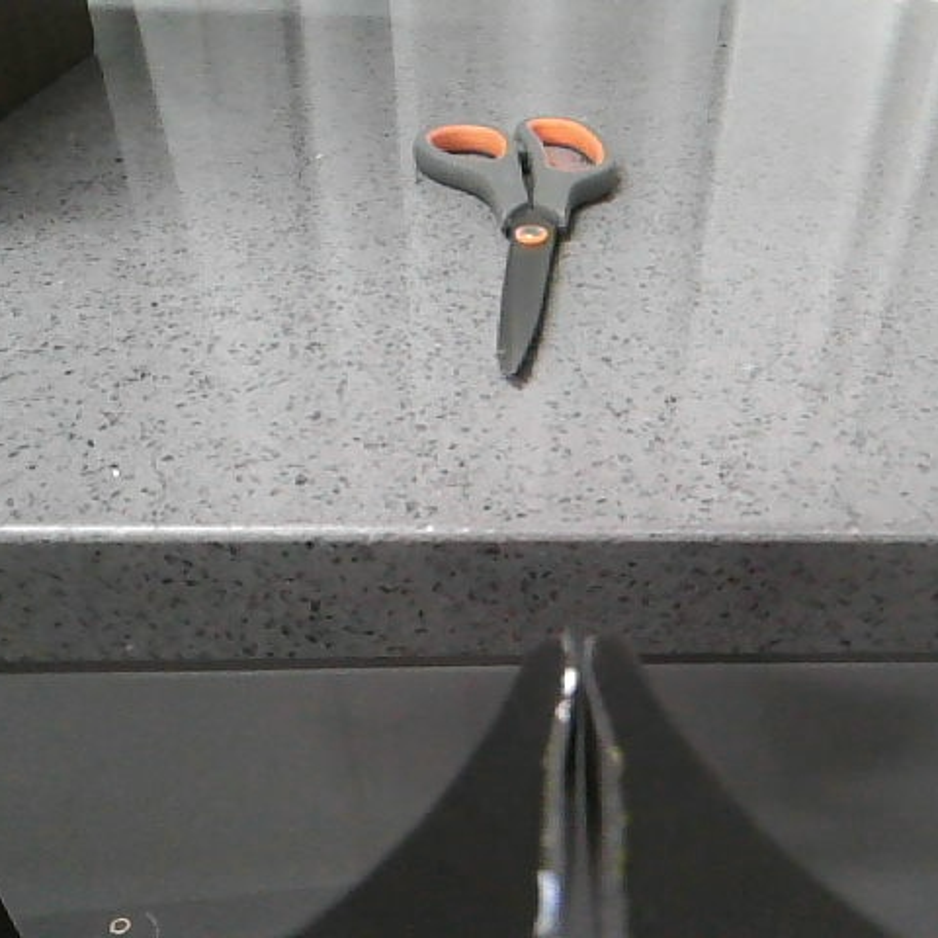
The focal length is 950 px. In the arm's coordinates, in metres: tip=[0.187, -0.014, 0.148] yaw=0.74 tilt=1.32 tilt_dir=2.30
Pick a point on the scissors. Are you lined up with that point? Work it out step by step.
Scissors: at (538, 174)
Spot straight below the gripper: (578, 912)
Gap right in the image: about -0.009 m
Gap up in the image: about 0.279 m
Image right, in the arm's axes = (cos(yaw), sin(yaw)) = (cos(0.74), sin(0.74)) = (0.738, 0.674)
Image up, in the arm's axes = (-sin(yaw), cos(yaw)) = (-0.674, 0.738)
Move = gap right * image right + gap up * image up = -0.009 * (0.738, 0.674) + 0.279 * (-0.674, 0.738) = (-0.195, 0.200) m
Goal = tip + move = (0.187, -0.014) + (-0.195, 0.200) = (-0.008, 0.186) m
Length of the move = sqrt((-0.195)^2 + 0.200^2) = 0.279 m
Lined up (within 0.02 m)? 0.279 >= 0.02, so no
